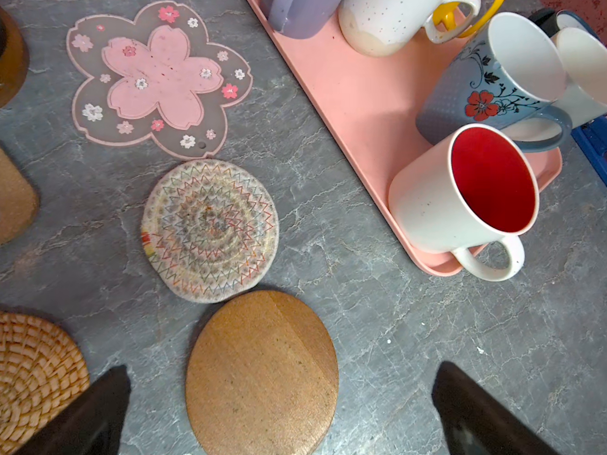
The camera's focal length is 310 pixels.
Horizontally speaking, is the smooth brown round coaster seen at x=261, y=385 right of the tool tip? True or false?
False.
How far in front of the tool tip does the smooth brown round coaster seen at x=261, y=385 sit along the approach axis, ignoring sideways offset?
Around 0.079 meters.
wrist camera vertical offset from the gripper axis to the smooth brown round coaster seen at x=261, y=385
Down: 0.113 meters.
